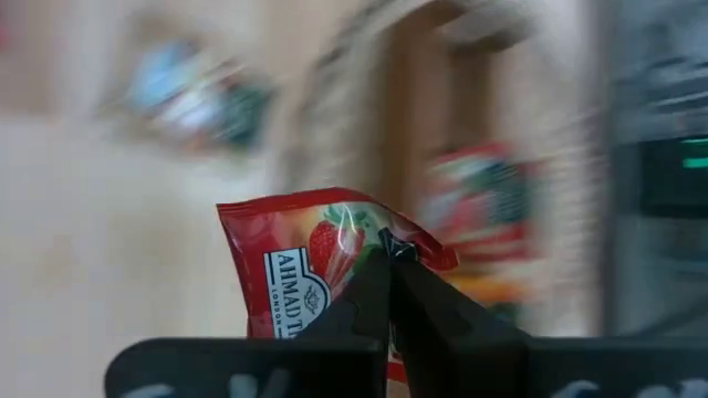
Question: Could you figure out which of the red tea sachet seen at (315, 265) and the spot at (565, 223) is farther away?
Answer: the spot at (565, 223)

Question: What's the length of the vector from the red tea sachet seen at (315, 265) to the spot at (77, 163)?
Answer: around 13.0 centimetres

Question: Looking at this photo, what's the depth of the spot at (477, 121)?
Answer: around 26.1 centimetres

Question: How far off is the spot at (374, 310) from whoever took this picture?
Answer: around 6.9 centimetres

Question: Is the spot at (554, 176) nearer than 60 centimetres to the camera or not? (yes/no)
Answer: yes

Question: Report the depth value at the spot at (637, 309).
Answer: around 43.7 centimetres

